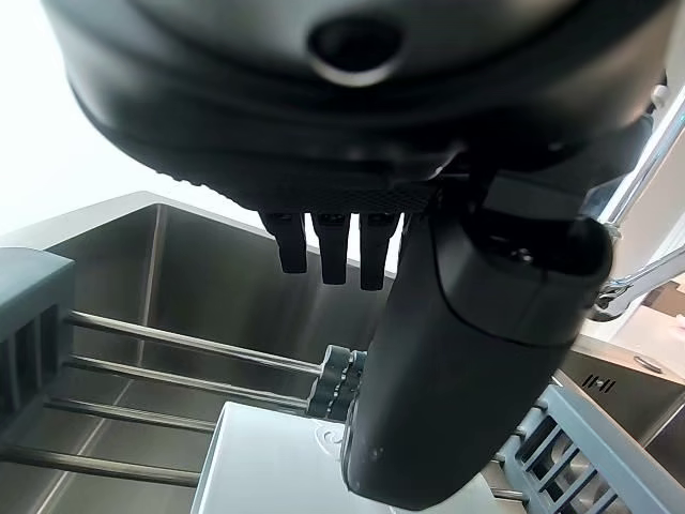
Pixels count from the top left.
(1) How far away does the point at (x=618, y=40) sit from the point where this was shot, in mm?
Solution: roughly 38 mm
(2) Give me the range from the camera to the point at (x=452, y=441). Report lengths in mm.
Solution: roughly 70 mm
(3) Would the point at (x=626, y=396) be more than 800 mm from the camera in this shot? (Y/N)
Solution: N
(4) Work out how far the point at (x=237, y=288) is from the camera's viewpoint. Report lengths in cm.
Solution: roughly 34.4 cm
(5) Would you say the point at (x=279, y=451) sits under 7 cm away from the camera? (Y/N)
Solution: N
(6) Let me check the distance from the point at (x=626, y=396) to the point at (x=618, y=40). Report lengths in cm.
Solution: roughly 54.2 cm
